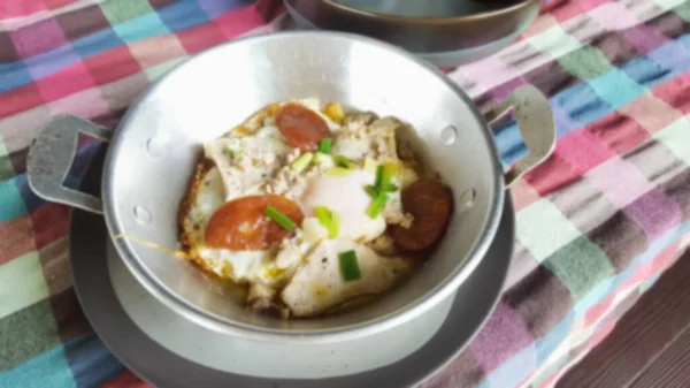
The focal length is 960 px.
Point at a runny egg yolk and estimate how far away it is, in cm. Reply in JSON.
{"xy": [345, 203], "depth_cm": 40.1}
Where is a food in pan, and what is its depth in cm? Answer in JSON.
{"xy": [313, 207], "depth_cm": 40.4}
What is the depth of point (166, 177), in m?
0.407
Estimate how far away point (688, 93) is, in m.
0.486
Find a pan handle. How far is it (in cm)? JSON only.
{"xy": [60, 161], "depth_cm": 37.0}
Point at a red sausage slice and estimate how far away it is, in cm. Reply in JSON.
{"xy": [250, 222], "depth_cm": 39.1}
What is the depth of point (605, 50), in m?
0.505
